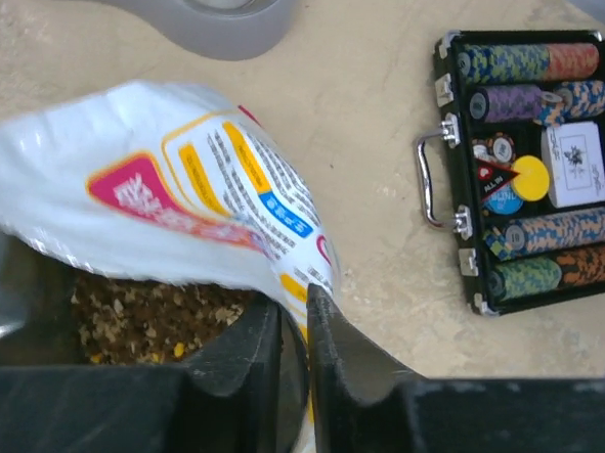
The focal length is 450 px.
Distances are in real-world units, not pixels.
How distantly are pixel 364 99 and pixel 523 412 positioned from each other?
18.43 inches

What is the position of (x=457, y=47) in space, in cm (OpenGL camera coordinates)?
(15.9, 18.5, -46.4)

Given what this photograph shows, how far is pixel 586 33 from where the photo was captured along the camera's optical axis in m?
0.509

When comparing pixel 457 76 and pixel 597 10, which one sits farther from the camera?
pixel 597 10

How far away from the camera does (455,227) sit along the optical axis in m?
0.470

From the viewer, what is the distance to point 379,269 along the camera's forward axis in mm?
465

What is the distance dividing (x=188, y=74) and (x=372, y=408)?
43.5 cm

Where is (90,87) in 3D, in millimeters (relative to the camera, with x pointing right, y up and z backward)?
(-193, 127, -405)

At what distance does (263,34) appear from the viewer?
42.4cm

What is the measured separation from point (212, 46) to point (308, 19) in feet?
0.365

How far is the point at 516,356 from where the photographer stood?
50.2 centimetres

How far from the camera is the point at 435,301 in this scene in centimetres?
48.0

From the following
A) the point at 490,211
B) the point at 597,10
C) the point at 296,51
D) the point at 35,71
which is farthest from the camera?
the point at 597,10

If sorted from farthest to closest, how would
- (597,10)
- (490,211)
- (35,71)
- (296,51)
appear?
(597,10), (490,211), (296,51), (35,71)

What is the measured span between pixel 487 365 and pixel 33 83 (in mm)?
538

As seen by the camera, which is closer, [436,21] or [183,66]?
[183,66]

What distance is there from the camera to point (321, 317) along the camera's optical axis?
113mm

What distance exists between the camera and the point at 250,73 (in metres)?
0.444

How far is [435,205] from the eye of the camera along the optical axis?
485mm

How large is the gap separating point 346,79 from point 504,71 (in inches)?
6.56

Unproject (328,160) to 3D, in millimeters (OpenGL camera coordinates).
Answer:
(26, 68, -459)

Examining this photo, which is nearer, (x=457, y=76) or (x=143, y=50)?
(x=143, y=50)

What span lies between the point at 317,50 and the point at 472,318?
0.333 meters
